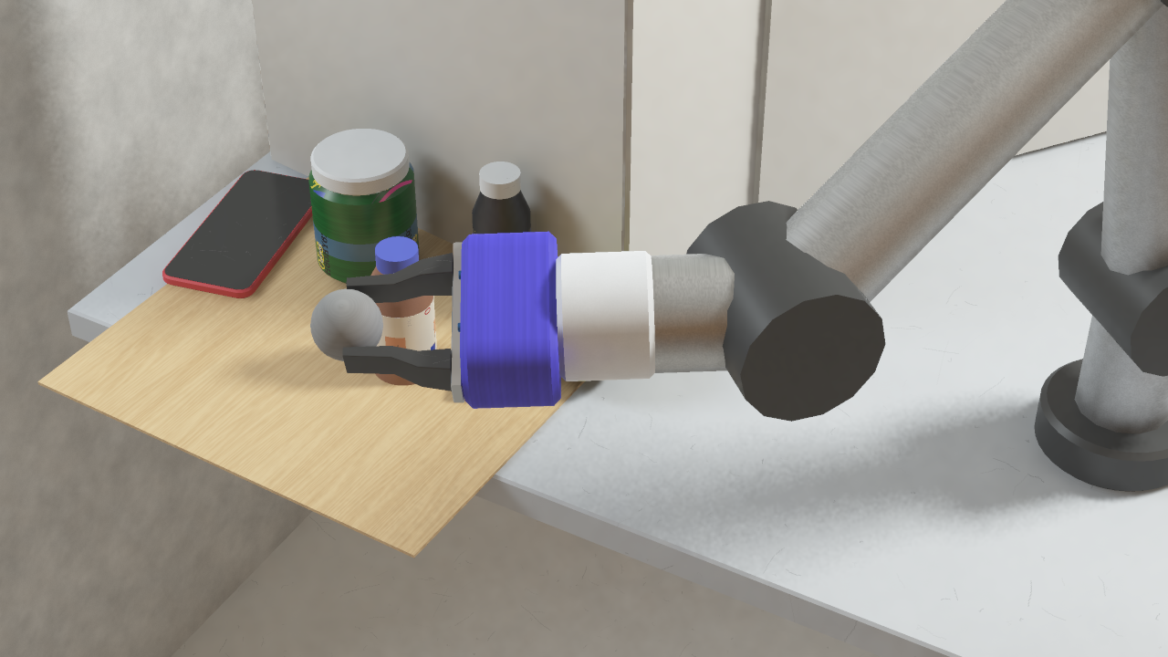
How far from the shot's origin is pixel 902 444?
131.3 centimetres

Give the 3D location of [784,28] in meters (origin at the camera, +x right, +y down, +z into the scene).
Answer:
(0.149, -0.224, 1.410)

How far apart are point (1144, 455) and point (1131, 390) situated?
0.150 feet

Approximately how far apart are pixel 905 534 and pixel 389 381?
0.383 m

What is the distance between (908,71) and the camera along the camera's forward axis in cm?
148.6

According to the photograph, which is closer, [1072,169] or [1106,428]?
[1106,428]

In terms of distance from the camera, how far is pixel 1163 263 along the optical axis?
1.179 m

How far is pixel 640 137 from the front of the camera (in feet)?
4.353

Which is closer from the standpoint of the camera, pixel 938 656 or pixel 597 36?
pixel 938 656

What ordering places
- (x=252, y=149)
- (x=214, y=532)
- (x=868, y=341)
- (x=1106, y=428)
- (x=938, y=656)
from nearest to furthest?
1. (x=868, y=341)
2. (x=938, y=656)
3. (x=1106, y=428)
4. (x=252, y=149)
5. (x=214, y=532)

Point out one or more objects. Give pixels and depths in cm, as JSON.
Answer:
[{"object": "jar", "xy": [359, 199], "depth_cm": 140.0}]

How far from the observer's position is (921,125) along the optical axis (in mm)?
1018

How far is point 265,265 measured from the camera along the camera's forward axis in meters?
1.461

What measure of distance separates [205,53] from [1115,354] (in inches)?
44.33

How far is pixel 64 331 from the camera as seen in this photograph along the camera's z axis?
1.950 m

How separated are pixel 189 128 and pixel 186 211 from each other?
0.097 meters

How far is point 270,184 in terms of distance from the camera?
1549 mm

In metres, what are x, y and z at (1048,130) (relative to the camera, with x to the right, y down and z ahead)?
(0.392, -0.166, 1.592)
